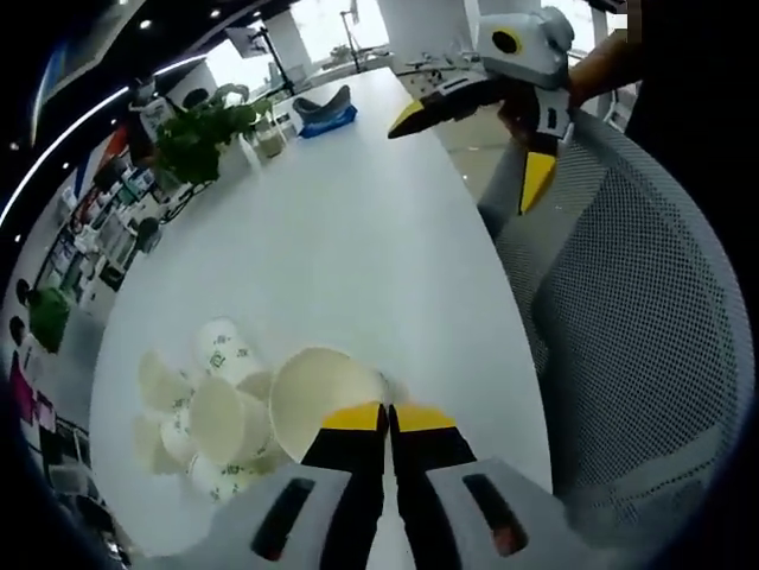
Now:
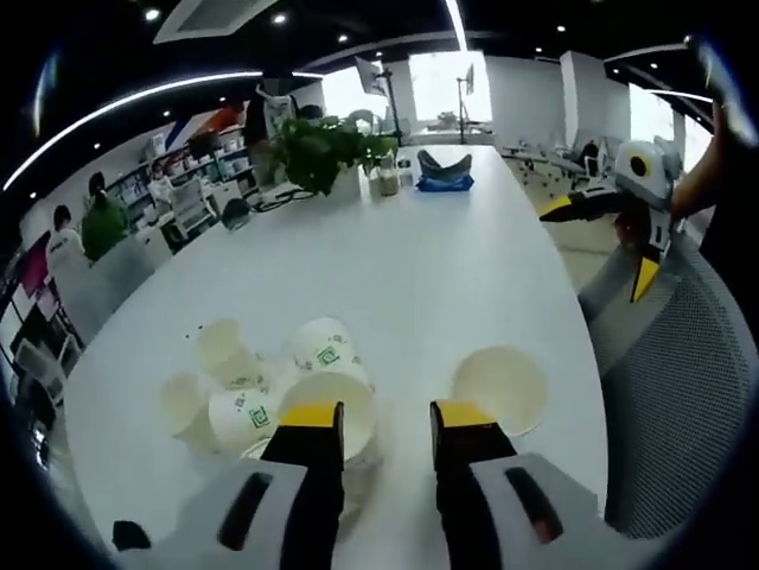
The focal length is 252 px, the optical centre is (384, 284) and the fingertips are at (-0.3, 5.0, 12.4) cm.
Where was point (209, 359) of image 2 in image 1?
[148, 395]
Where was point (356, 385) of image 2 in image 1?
[224, 386]
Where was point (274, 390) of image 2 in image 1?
[190, 405]
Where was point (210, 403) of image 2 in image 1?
[162, 432]
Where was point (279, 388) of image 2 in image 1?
[191, 403]
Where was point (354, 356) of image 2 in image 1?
[239, 350]
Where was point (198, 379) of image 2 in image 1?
[145, 416]
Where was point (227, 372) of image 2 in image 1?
[164, 399]
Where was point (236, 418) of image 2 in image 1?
[180, 439]
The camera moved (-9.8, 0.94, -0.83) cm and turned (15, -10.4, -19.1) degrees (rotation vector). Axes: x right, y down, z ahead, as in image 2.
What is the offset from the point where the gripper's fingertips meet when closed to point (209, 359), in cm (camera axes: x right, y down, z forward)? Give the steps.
Same point in image 1: (148, 395)
Lens distortion: too large to triangulate
Estimated depth ≈ 19.7 cm
Right of the camera ≈ -17.4 cm
Down from the camera ≈ 7.4 cm
Offset = (right, down, depth) − fingertips = (-17.4, 7.4, 19.7) − (-0.3, 5.0, 12.4) = (-17.1, 2.4, 7.3) cm
Is that point where the fingertips would close? no
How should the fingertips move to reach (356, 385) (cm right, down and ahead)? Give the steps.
Same point in image 1: (224, 386)
Lens distortion: too large to triangulate
Estimated depth ≈ 16.0 cm
Right of the camera ≈ -1.9 cm
Down from the camera ≈ 6.8 cm
Offset = (right, down, depth) − fingertips = (-1.9, 6.8, 16.0) − (-0.3, 5.0, 12.4) = (-1.6, 1.8, 3.6) cm
Is that point where the fingertips would close? no
